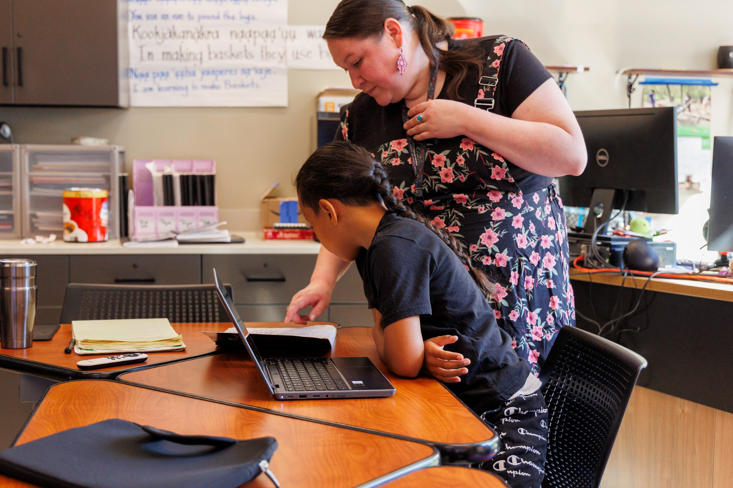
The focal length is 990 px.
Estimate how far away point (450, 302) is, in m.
1.991
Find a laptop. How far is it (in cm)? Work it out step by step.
Location: (309, 369)
Opposite edges: (217, 291), (390, 395)
Size in the image = √((390 − 217)² + (395 − 291)²) = 202 px
True size ≈ 38.9 cm
Depth = focal length × true size / size in the image = 990 × 38.9 / 202 = 190.6 cm
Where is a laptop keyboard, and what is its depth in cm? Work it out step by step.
Location: (310, 375)
Opposite edges: (278, 368), (345, 382)
Size in the image = √((345 − 278)² + (382 − 368)²) = 68 px
True size ≈ 13.4 cm
Depth = focal length × true size / size in the image = 990 × 13.4 / 68 = 195.1 cm
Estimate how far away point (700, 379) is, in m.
2.829
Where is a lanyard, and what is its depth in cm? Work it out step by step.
Location: (418, 145)
Opposite edges: (415, 192), (435, 50)
Size in the image = √((435 − 415)² + (192 − 50)²) = 143 px
True size ≈ 34.1 cm
Depth = focal length × true size / size in the image = 990 × 34.1 / 143 = 236.1 cm
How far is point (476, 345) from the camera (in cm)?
197.1
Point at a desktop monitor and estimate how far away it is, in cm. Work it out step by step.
Location: (625, 162)
Opposite edges: (584, 230), (669, 107)
Size in the image = √((669 − 584)² + (230 − 107)²) = 150 px
True size ≈ 48.0 cm
Depth = focal length × true size / size in the image = 990 × 48.0 / 150 = 316.8 cm
